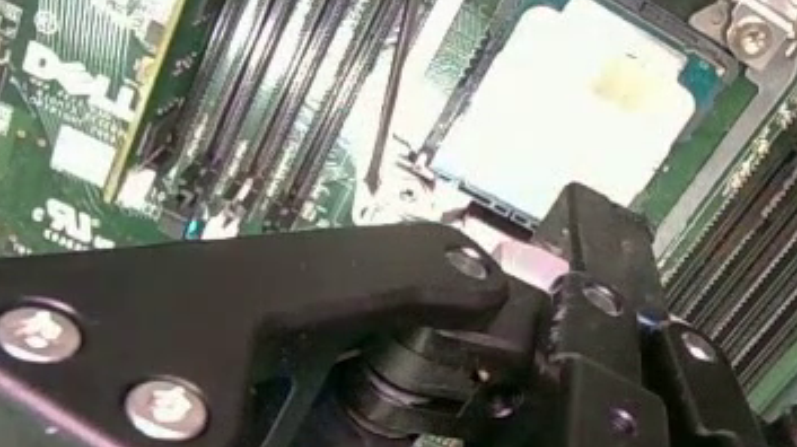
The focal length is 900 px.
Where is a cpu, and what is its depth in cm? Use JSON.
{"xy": [590, 91], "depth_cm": 19.4}
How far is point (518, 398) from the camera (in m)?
0.117
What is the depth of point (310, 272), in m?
0.099
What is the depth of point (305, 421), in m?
0.108
